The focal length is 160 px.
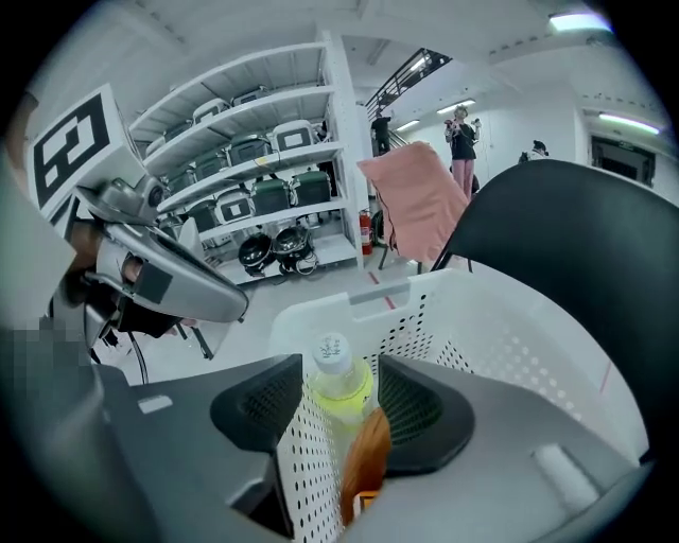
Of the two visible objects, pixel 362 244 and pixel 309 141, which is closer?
pixel 309 141

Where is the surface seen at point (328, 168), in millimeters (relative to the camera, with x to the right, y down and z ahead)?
(-121, -1127, 1472)

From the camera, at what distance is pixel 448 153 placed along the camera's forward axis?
3288mm

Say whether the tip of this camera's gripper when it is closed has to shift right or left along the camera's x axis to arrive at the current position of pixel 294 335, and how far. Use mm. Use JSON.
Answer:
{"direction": "left", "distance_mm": 45}

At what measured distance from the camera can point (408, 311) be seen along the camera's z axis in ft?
0.675

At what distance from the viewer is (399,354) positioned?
24.4 cm

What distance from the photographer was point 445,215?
0.638 meters

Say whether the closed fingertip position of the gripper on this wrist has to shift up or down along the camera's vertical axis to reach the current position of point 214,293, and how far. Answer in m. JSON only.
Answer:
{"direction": "up", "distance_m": 0.042}

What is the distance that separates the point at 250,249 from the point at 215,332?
2.453 ft

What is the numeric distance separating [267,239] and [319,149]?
3.040 ft

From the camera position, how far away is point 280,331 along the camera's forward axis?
0.159 metres

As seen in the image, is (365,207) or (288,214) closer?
(288,214)

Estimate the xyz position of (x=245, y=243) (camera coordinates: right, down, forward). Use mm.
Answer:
(-882, -314, 1358)

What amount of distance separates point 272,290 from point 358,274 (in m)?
0.770

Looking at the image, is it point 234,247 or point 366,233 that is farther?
point 234,247

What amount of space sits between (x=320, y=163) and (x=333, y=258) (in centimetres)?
96.8

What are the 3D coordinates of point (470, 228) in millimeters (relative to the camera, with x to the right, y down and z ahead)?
(216, -80, 217)

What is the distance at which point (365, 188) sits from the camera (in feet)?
4.685

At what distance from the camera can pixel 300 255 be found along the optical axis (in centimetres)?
131.8

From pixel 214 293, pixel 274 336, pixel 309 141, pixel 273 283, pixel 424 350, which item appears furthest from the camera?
pixel 273 283

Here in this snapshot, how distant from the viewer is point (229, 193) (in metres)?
1.056

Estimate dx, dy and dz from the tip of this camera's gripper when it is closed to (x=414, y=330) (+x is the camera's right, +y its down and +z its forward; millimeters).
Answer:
(119, 28, 117)

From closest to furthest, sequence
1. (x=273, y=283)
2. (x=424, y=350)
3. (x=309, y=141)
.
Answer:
(x=424, y=350) < (x=309, y=141) < (x=273, y=283)

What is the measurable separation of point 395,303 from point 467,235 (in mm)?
861

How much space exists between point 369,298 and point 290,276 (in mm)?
1412

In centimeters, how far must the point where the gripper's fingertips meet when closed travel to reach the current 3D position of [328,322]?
8.4

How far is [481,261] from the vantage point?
20.2 centimetres
